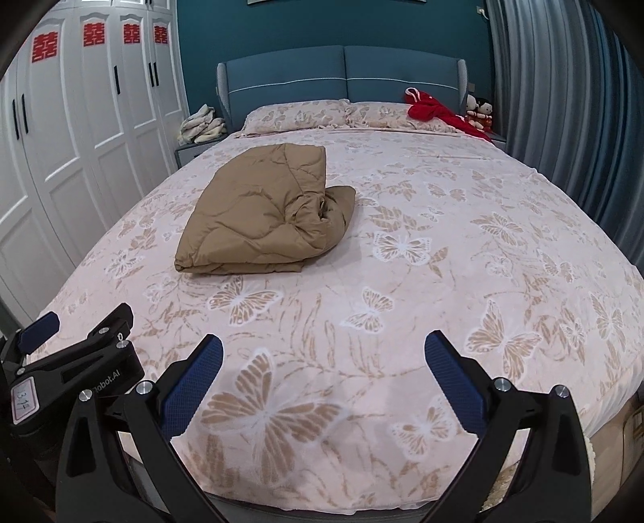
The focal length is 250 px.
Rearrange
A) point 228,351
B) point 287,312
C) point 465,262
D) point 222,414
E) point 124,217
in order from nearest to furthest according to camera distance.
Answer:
1. point 222,414
2. point 228,351
3. point 287,312
4. point 465,262
5. point 124,217

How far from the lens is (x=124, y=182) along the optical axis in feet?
3.776

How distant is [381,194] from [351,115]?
1003 millimetres

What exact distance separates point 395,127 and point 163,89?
1.800m

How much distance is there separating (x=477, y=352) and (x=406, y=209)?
361 millimetres

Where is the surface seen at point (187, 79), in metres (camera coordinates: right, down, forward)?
(-1.202, -1.620, 1.526)

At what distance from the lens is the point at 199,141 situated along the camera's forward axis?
1.611 metres

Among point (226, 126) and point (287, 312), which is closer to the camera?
point (287, 312)

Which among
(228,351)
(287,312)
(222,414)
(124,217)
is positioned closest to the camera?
(222,414)

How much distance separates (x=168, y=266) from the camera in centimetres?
42.9

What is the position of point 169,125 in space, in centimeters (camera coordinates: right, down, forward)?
(-125.2, -111.0, 152.0)

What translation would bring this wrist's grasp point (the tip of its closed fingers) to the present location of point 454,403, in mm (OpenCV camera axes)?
(51, 20, -53)

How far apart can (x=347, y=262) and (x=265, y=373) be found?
0.720 feet

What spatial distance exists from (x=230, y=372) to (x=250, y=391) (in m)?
0.036

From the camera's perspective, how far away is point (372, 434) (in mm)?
198

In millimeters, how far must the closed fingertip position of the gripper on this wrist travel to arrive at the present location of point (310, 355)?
167

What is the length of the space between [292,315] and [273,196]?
0.201m

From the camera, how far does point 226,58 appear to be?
1425 millimetres

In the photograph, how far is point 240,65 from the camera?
137.8cm

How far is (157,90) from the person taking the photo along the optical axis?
1251 mm

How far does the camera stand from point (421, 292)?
0.339 meters

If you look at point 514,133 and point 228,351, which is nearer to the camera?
point 228,351

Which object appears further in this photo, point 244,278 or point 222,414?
point 244,278

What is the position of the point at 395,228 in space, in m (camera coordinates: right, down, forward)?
(0.143, -0.064, 0.471)

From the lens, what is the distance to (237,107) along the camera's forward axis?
5.054 ft

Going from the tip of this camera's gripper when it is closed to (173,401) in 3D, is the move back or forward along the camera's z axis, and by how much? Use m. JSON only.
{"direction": "back", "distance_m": 0.064}

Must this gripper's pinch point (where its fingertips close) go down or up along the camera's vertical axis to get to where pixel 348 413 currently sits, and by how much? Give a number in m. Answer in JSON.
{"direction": "down", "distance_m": 0.119}
